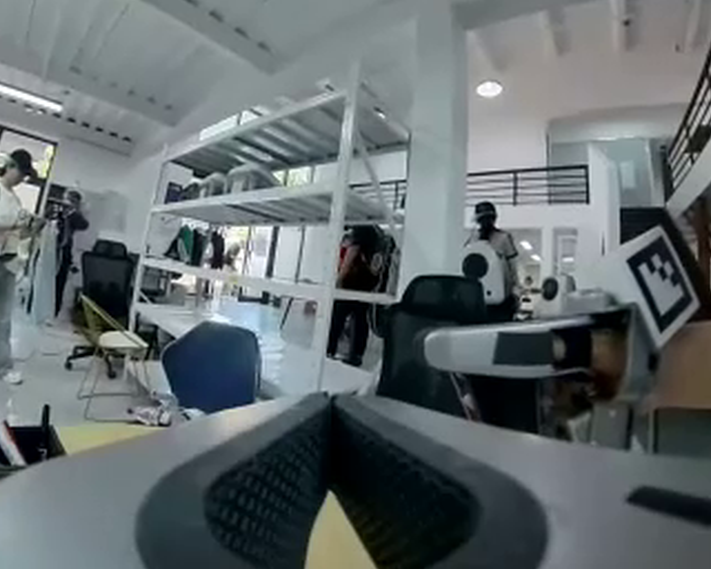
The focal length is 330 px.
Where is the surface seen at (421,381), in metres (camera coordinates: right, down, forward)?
(0.264, 0.392, 1.352)

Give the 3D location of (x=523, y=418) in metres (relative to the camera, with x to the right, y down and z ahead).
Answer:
(0.122, 0.100, 0.232)

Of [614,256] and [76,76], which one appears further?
[76,76]

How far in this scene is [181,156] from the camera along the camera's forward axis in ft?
7.522

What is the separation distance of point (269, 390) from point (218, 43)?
2.509 m

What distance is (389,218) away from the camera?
63.38 inches

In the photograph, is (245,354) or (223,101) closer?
(245,354)

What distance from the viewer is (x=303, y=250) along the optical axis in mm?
8244

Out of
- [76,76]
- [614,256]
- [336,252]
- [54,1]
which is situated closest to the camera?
[614,256]

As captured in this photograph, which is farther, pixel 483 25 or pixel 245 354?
pixel 483 25

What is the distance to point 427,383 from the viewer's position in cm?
133.8

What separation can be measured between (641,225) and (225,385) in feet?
26.720

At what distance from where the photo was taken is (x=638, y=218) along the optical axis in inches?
236.24

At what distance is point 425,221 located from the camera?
5.112 feet

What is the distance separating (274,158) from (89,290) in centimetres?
226.5

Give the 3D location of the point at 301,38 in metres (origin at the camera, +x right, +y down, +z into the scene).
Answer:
(-0.427, -2.019, 2.289)

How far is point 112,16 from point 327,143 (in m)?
2.333

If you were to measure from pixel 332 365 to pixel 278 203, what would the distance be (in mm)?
934

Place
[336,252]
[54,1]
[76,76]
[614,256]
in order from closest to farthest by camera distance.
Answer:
1. [614,256]
2. [336,252]
3. [54,1]
4. [76,76]

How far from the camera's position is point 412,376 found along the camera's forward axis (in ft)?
4.505

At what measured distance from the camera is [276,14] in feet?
6.554

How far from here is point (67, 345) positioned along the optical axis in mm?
2819

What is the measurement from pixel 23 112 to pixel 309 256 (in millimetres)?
6624
